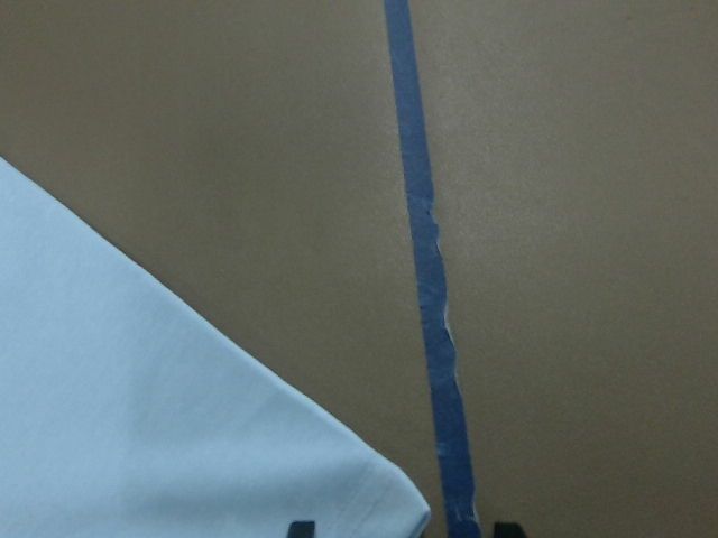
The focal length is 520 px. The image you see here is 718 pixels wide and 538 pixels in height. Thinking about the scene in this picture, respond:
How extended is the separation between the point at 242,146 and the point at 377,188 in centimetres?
5.8

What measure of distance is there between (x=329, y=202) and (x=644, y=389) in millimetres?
123

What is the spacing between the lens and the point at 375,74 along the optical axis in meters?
0.209

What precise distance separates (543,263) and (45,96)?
0.218 meters

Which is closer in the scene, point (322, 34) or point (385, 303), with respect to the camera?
point (385, 303)

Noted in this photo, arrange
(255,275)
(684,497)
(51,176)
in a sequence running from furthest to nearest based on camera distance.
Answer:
(51,176) > (255,275) > (684,497)

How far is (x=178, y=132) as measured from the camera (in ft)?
0.695

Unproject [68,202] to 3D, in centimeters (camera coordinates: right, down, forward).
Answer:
(-11.7, -2.6, 20.9)

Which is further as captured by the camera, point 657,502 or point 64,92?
point 64,92

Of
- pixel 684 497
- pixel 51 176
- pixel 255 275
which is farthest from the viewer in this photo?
pixel 51 176

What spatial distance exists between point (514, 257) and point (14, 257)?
0.618ft

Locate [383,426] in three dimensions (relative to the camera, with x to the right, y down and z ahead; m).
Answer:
(0.007, 0.052, 0.169)

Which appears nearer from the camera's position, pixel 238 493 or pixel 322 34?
pixel 238 493

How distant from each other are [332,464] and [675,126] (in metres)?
0.169

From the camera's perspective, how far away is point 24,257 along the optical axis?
0.200 metres

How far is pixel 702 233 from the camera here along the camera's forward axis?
0.175 metres

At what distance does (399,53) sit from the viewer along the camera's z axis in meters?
0.211

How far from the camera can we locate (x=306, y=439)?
169 mm

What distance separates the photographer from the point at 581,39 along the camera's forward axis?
0.203 m

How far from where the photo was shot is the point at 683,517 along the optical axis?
0.496 feet

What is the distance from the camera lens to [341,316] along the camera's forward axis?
181 millimetres

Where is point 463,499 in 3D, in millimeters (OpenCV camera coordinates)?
(32, 71, 159)

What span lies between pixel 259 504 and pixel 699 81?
21.6 centimetres
